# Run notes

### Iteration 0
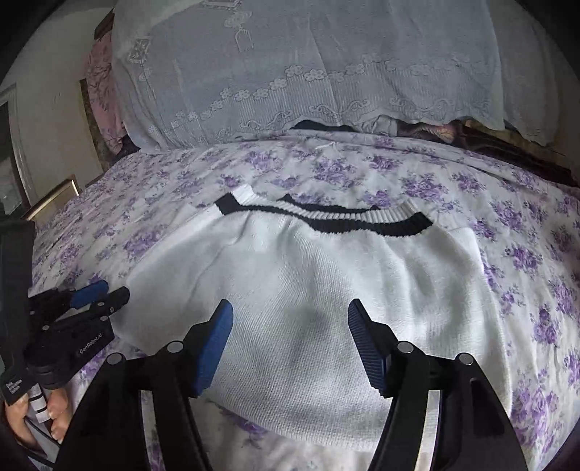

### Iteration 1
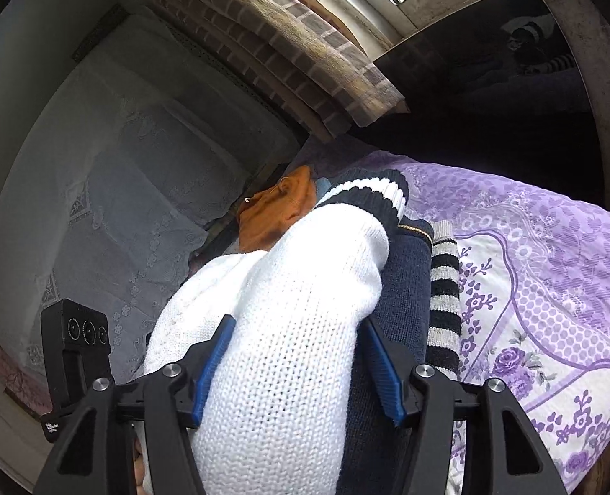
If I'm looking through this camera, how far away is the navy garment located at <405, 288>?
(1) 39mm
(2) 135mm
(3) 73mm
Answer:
2
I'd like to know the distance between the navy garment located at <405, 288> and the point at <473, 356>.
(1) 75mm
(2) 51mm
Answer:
1
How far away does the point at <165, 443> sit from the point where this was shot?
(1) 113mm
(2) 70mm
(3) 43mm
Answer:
3
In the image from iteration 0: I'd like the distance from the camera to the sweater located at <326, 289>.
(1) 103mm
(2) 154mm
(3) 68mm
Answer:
2
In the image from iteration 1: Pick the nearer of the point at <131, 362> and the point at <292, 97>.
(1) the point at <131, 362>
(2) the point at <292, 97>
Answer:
2
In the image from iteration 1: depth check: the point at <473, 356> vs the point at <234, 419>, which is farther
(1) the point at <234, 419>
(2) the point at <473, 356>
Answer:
2
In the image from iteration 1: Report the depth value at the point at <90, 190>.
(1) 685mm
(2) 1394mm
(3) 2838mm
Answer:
1
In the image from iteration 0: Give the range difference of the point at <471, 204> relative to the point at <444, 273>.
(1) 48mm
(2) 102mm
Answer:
2
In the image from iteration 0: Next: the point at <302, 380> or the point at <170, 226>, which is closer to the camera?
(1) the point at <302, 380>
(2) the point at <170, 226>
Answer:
1
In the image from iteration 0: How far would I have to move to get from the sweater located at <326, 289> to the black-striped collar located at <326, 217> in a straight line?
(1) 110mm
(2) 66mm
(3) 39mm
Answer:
1
